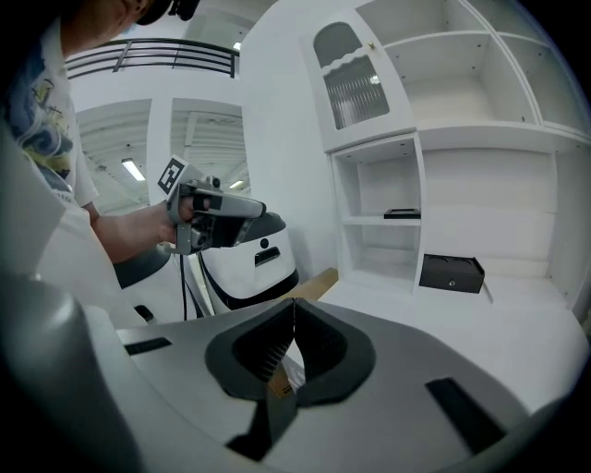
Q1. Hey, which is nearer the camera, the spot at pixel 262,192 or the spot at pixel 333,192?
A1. spot at pixel 333,192

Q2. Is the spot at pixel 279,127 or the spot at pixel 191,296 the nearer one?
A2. spot at pixel 191,296

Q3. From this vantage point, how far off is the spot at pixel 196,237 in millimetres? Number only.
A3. 186

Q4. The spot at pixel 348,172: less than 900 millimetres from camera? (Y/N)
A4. Y

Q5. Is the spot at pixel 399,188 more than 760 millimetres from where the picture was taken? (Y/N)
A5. N

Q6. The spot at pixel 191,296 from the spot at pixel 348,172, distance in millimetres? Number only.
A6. 871

